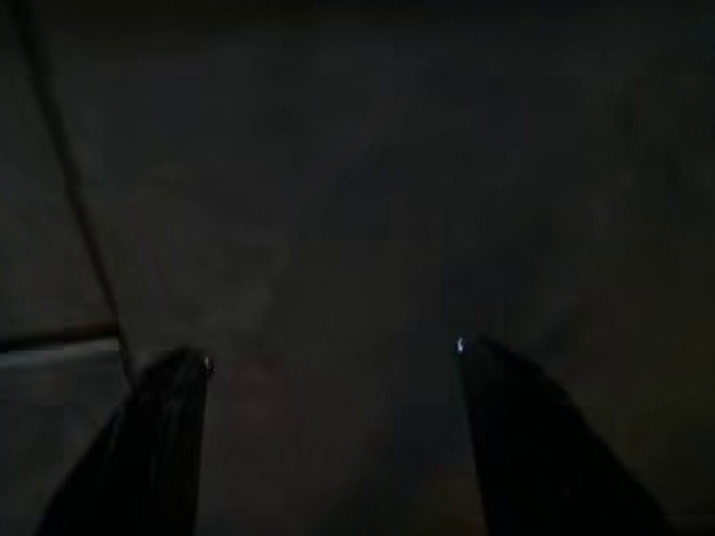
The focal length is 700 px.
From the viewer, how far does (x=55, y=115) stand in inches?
8.12

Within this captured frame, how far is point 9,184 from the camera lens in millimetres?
218

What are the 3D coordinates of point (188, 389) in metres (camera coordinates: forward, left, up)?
(0.091, 0.023, -0.016)

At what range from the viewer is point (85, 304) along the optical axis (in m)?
0.26

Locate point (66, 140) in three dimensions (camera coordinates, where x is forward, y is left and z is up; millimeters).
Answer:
(212, 92, 41)

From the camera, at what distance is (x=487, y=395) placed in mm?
100

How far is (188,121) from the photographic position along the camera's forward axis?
0.21 m

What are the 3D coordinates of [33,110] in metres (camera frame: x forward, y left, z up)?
(0.204, 0.099, 0.048)

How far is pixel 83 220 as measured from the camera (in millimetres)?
233

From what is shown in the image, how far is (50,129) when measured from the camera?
0.21 m

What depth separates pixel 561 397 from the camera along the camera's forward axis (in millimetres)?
91

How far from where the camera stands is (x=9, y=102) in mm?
201
